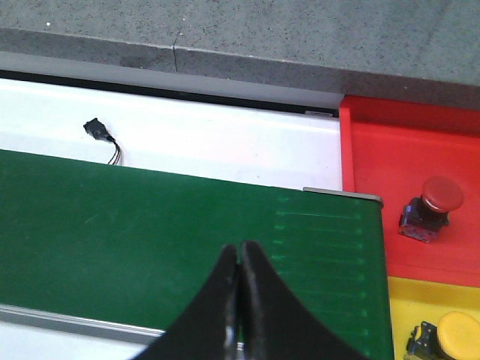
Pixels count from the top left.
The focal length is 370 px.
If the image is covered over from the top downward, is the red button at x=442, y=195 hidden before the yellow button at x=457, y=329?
Yes.
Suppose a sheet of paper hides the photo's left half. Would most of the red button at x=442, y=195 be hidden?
No.
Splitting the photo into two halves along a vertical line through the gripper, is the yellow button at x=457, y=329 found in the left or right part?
Right.
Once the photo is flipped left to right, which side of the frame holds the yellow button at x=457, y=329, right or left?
Left.
